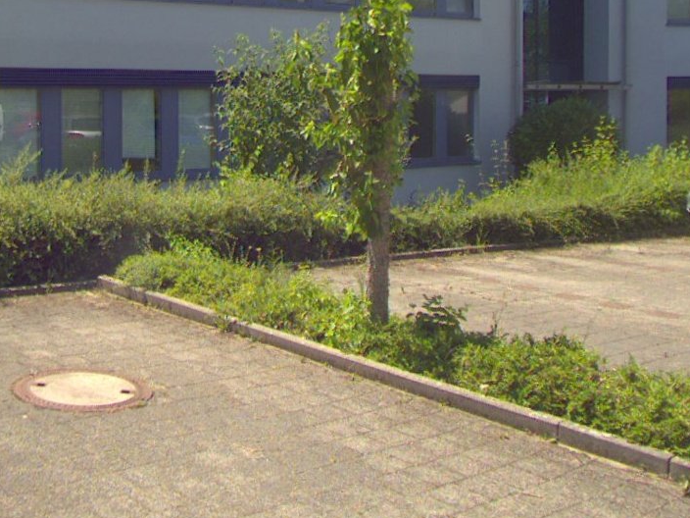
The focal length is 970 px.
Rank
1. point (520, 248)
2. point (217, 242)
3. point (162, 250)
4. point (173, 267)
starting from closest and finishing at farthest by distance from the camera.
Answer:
point (173, 267), point (162, 250), point (217, 242), point (520, 248)

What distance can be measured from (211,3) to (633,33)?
40.4 feet

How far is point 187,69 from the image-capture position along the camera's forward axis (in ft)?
58.0

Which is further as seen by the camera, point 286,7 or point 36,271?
point 286,7

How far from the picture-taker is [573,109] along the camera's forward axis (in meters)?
22.1

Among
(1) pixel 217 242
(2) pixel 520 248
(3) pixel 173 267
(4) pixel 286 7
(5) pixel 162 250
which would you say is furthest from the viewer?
(4) pixel 286 7

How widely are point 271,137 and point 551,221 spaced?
3389mm

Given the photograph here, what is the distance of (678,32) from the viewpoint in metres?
26.4

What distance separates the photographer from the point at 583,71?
1056 inches

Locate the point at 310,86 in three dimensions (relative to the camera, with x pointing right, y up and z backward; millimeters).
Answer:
(-200, 979, -5869)

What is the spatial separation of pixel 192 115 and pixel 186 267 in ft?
36.7

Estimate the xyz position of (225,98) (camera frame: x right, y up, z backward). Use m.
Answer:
(-1.41, 1.84, -11.70)

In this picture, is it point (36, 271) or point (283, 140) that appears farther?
point (283, 140)

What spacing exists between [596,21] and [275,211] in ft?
62.9

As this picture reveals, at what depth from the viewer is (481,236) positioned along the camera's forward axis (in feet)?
38.2

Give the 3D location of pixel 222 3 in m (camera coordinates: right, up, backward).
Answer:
(-2.24, 4.60, -18.05)

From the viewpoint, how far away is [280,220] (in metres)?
9.53

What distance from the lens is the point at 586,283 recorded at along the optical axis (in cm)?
957

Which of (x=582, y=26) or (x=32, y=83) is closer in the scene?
(x=32, y=83)

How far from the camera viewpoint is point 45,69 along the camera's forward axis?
15.6 meters

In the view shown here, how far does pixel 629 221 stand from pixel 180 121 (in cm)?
795

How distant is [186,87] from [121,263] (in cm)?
1056

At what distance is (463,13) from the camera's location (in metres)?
22.7
